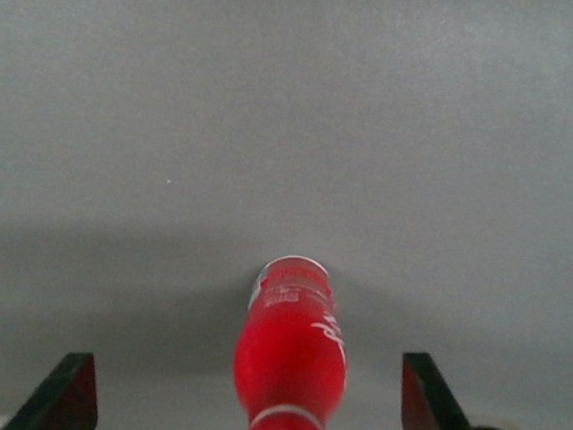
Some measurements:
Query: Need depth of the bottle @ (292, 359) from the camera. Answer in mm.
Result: 222 mm.
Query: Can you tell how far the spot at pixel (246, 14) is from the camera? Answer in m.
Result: 0.327 m.
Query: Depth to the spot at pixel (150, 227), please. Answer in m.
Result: 0.350 m.
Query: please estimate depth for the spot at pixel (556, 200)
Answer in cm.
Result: 34.6 cm.
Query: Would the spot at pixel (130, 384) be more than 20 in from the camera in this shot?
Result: No.
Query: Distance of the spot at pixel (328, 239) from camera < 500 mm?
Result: Yes.
